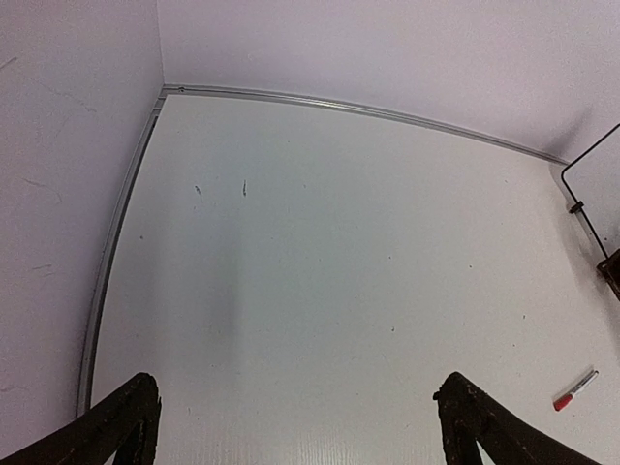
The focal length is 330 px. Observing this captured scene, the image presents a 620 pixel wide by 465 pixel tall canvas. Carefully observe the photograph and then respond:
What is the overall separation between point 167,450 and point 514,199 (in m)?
0.670

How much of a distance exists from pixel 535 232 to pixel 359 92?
0.421m

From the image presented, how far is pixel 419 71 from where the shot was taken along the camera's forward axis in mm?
524

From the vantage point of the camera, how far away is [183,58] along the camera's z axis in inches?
19.71

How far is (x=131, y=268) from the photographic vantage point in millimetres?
355

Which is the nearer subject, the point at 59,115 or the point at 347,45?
the point at 59,115

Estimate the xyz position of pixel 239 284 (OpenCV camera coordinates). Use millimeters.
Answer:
(-71, 67, 372)

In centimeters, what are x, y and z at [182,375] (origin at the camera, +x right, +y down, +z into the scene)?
(-12.6, 15.7, 30.9)

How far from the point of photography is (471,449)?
0.231 ft

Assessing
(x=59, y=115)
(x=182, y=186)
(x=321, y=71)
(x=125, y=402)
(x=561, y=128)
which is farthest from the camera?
(x=561, y=128)

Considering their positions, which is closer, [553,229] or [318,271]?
[318,271]

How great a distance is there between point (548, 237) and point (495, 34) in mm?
386

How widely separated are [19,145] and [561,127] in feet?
3.131

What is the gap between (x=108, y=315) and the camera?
0.322 m

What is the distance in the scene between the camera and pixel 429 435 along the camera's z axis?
1.030 ft

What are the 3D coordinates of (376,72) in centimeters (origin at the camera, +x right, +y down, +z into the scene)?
(13.3, -27.5, 53.3)

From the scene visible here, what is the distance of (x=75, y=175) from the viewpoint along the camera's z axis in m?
0.284

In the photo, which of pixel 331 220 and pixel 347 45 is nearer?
pixel 331 220

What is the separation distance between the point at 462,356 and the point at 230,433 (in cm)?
29.7

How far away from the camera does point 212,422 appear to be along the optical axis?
0.952 feet

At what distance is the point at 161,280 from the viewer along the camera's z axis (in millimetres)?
356

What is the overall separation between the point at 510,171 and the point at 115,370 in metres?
0.736

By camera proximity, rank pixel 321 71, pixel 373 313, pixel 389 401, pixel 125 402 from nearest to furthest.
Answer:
pixel 125 402, pixel 389 401, pixel 373 313, pixel 321 71
